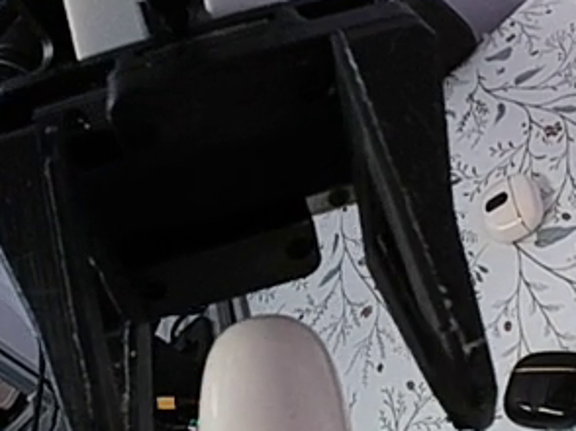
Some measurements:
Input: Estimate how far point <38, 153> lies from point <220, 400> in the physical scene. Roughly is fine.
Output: The distance is about 67 mm.
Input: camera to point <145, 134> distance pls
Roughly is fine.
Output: Approximately 139 mm.
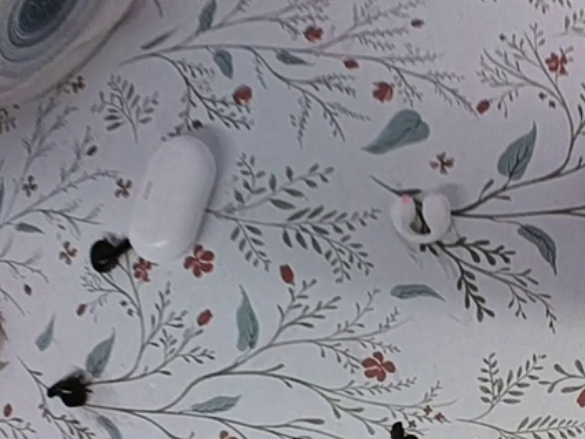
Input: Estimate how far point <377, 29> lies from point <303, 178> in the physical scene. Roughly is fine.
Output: The distance is about 93 mm.
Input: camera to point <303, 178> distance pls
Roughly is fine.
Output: Approximately 235 mm.
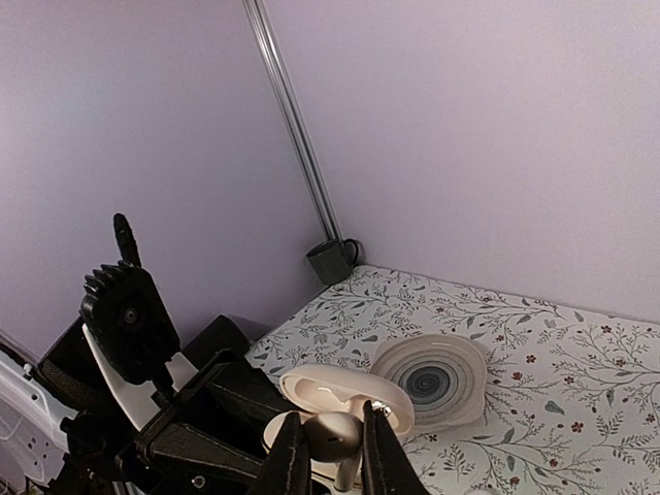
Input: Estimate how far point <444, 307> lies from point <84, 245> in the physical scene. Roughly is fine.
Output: The distance is about 691 mm.
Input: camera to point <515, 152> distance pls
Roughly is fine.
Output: Approximately 478 mm.
